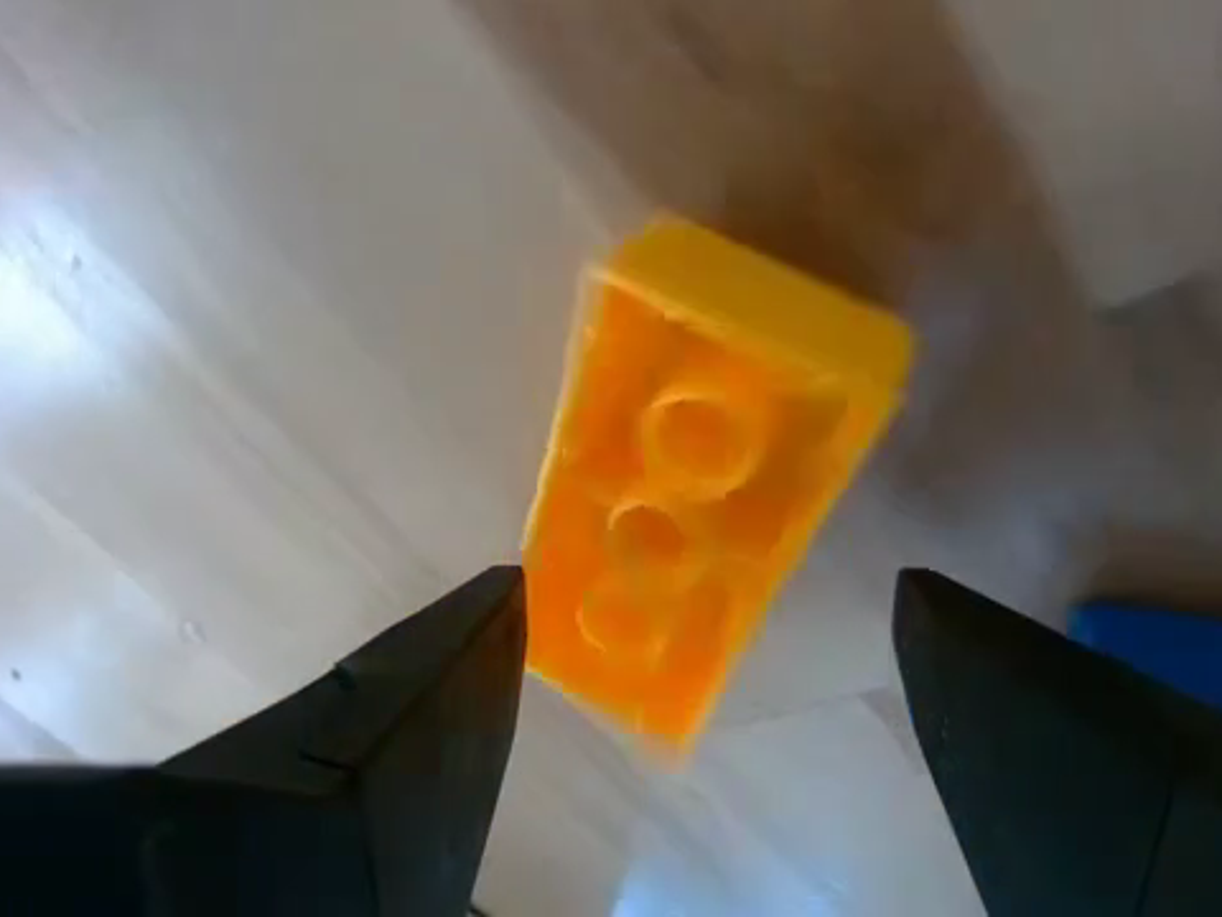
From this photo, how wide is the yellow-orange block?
3.1 centimeters or so.
